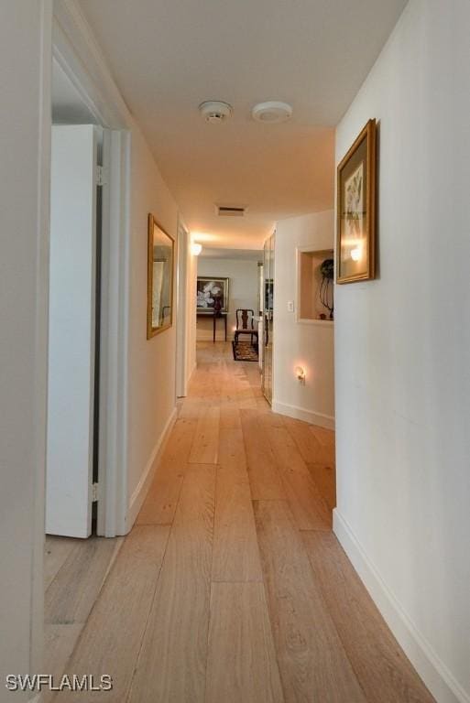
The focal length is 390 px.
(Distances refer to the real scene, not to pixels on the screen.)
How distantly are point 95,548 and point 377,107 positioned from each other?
220 cm

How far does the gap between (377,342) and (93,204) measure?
138cm

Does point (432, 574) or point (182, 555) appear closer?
point (432, 574)

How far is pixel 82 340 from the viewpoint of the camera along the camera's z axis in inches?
71.3

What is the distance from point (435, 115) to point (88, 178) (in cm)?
140

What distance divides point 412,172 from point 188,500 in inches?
77.0

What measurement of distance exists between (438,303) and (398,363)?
0.30 metres

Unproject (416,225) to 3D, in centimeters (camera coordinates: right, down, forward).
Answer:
(55, -38, 120)

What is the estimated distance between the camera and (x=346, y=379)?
1.87 m

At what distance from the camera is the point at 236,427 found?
148 inches

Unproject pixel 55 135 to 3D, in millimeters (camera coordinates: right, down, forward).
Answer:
(-805, -971, 1766)

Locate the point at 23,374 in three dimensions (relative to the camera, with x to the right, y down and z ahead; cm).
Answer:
(-51, 6, 95)

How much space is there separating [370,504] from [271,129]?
186cm

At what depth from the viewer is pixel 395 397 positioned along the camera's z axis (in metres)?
1.36

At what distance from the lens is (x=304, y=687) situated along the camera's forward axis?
3.74 ft

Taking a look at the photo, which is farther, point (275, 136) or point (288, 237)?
point (288, 237)

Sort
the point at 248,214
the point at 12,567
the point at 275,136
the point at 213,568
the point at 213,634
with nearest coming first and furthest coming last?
1. the point at 12,567
2. the point at 213,634
3. the point at 213,568
4. the point at 275,136
5. the point at 248,214

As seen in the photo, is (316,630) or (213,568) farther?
(213,568)

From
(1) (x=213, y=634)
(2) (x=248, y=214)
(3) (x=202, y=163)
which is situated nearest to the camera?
(1) (x=213, y=634)

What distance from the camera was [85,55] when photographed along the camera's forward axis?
1.36 meters

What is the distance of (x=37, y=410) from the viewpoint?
1.01 m

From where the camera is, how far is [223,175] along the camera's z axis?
2.76m

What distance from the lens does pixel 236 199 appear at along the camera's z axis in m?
3.39
